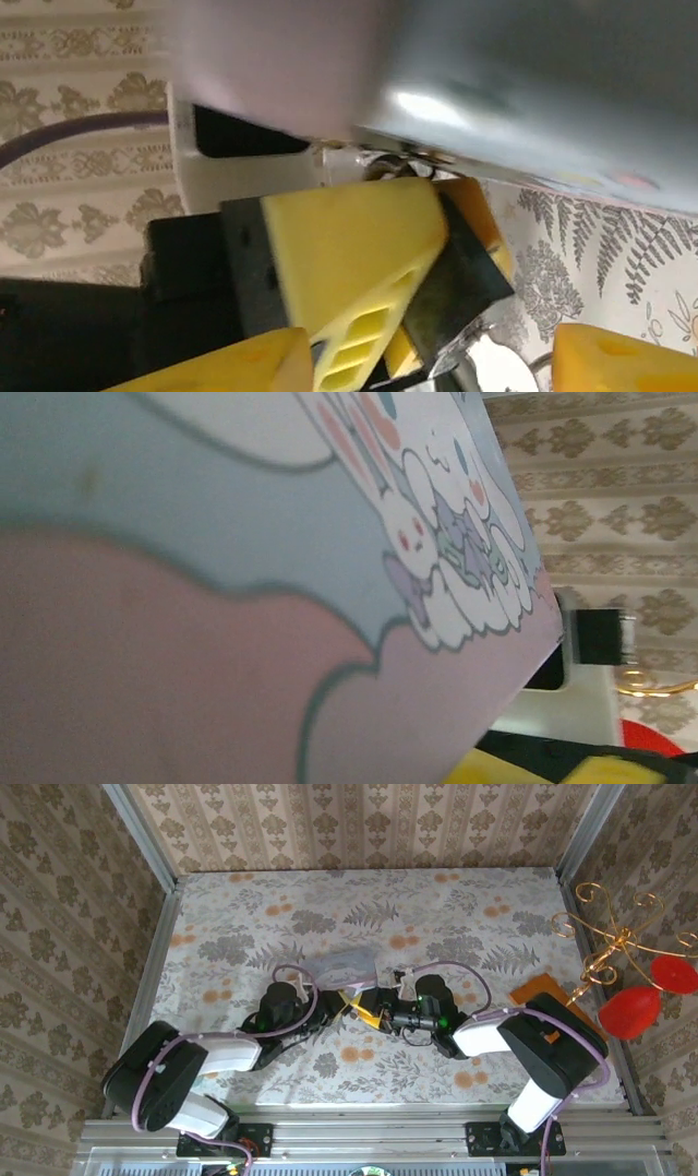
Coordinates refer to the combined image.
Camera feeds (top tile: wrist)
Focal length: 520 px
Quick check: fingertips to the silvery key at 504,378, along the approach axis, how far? The silvery key at 504,378: 17.9 cm.
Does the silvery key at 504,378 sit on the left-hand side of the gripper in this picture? No.
